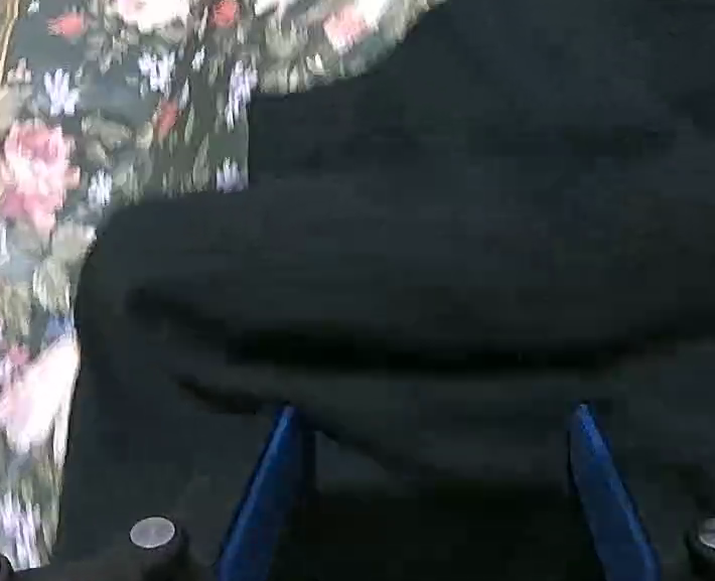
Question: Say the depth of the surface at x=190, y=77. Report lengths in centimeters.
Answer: Approx. 27.1 centimeters

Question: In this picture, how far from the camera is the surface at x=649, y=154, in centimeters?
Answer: Approx. 12.0 centimeters

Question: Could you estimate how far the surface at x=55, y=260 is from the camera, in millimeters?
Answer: Approx. 280 millimeters

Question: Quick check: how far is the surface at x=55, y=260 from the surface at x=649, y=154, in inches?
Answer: Approx. 10.5 inches

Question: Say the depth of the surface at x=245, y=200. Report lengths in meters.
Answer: Approx. 0.134 meters

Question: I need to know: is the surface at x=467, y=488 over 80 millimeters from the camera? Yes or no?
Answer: Yes

